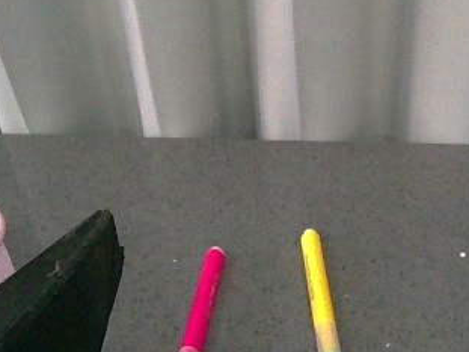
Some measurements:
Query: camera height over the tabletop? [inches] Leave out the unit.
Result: 14.0
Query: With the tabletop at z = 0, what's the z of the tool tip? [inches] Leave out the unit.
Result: 11.3
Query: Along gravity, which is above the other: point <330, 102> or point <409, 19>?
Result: point <409, 19>
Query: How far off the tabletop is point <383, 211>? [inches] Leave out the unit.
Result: 0.0
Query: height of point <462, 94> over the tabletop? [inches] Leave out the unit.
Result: 2.3
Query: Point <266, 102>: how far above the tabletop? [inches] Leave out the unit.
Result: 1.7
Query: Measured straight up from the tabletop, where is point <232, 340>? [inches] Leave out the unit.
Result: 0.0
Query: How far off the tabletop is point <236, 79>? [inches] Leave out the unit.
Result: 2.1
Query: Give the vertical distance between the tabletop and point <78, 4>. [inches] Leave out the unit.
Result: 5.6
